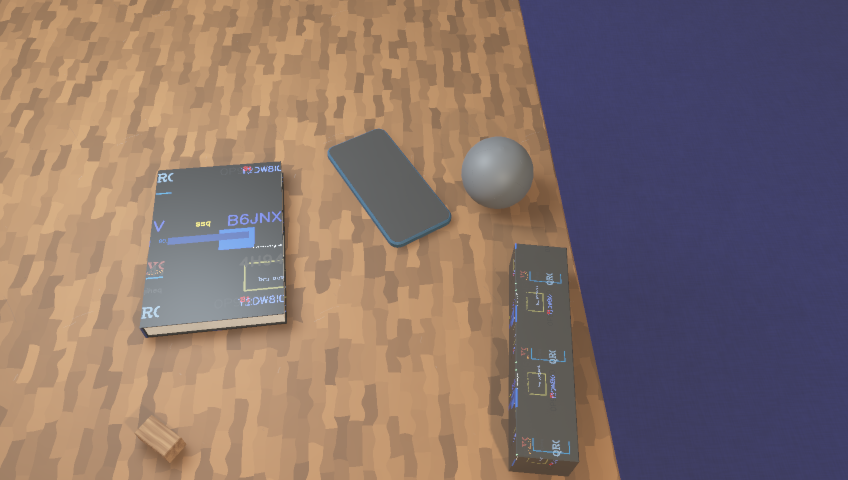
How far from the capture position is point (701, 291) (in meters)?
1.480

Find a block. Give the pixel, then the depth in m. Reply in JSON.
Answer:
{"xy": [160, 438], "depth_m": 0.506}

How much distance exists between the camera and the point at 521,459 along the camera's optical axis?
1.617ft

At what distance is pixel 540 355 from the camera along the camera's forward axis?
0.535 m

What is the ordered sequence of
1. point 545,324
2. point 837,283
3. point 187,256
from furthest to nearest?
1. point 837,283
2. point 187,256
3. point 545,324

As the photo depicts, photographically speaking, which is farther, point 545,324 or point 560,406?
point 545,324

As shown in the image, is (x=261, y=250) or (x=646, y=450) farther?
(x=646, y=450)

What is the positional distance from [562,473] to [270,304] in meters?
0.276

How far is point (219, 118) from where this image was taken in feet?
2.379

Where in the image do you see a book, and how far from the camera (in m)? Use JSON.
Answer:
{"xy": [216, 250], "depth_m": 0.605}

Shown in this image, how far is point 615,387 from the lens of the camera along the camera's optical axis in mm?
1340

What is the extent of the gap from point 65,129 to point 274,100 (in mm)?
220

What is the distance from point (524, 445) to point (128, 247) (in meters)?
0.402

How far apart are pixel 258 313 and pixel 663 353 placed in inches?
41.46

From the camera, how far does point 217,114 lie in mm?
728

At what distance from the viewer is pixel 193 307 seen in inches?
22.45

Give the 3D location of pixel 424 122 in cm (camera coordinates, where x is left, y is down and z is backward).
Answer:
(-0.1, -12.9, -73.4)

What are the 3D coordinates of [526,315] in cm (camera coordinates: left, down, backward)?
(-8.5, 6.3, -55.6)

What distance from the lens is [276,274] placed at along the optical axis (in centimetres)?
59.3
